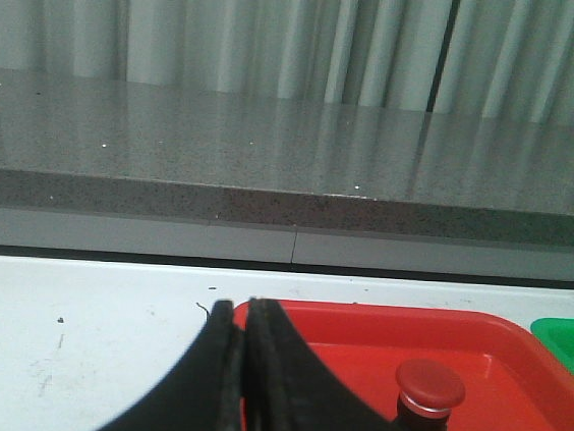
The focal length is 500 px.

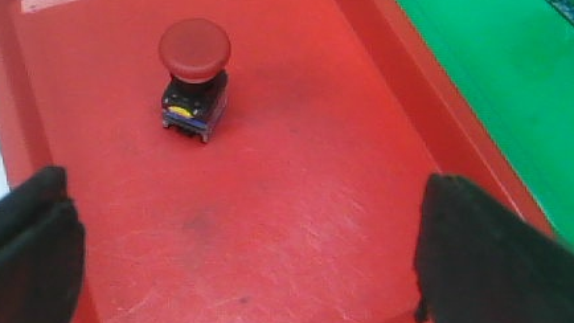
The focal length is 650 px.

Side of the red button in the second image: left.
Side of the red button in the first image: right.
